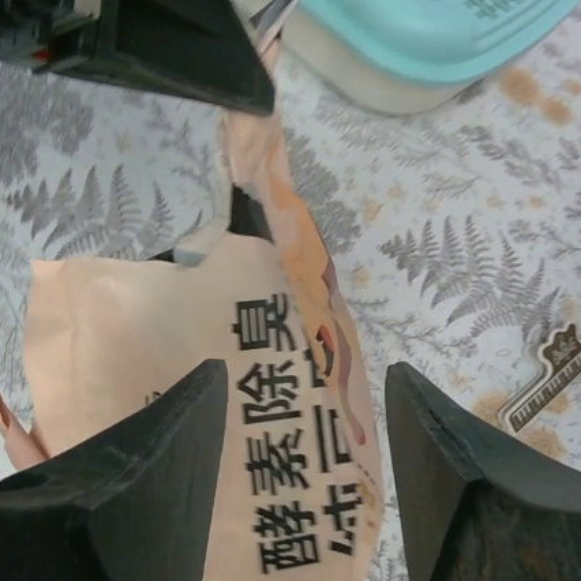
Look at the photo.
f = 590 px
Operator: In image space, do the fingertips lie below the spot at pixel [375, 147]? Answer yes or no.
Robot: Yes.
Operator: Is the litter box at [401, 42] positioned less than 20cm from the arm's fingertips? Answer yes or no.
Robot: No.
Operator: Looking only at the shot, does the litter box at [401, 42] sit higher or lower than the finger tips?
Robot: Higher.
